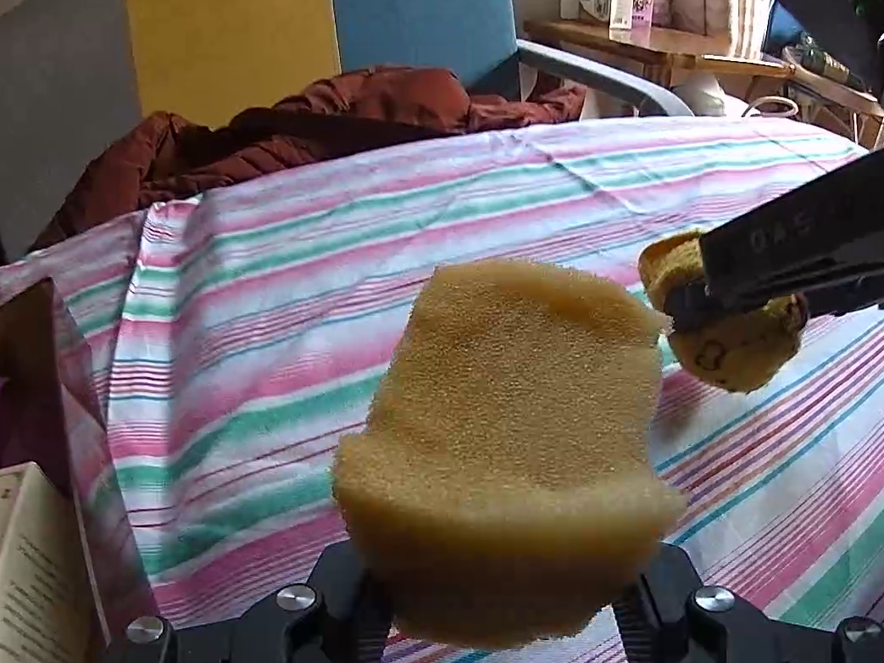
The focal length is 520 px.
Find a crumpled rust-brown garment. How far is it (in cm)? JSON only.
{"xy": [344, 115], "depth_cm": 49.5}
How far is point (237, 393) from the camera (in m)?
0.216
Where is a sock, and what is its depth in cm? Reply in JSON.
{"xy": [734, 345], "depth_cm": 18.7}
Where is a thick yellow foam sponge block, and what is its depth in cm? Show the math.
Location: (514, 437)
Edge pixels: (331, 476), (648, 434)
Size in pixels = sqrt((648 - 331)^2 + (476 - 434)^2) = 320 px
True size ≈ 5.4 cm
Depth = focal length * true size / size in pixels = 520 * 5.4 / 320 = 8.8 cm
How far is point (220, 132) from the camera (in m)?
0.486
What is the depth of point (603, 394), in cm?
9.1
